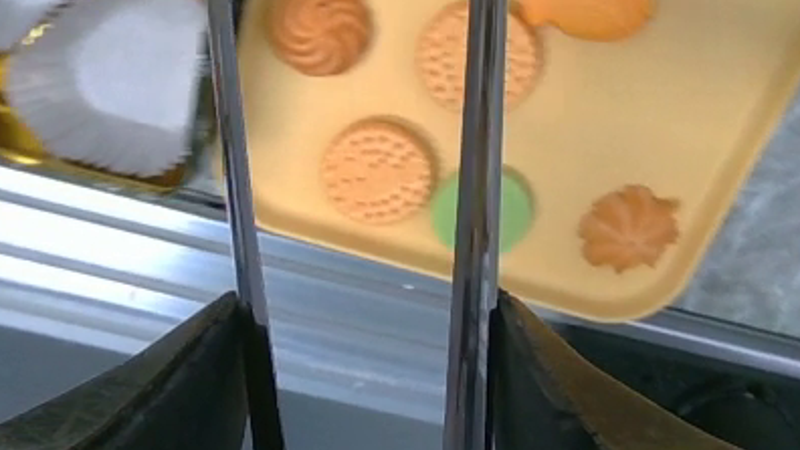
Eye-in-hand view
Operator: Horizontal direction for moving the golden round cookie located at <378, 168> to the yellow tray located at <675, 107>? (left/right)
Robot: Right
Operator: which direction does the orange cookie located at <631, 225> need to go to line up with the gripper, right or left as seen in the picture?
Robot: Left
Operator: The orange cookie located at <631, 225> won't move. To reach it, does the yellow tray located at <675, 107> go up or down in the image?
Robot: Down
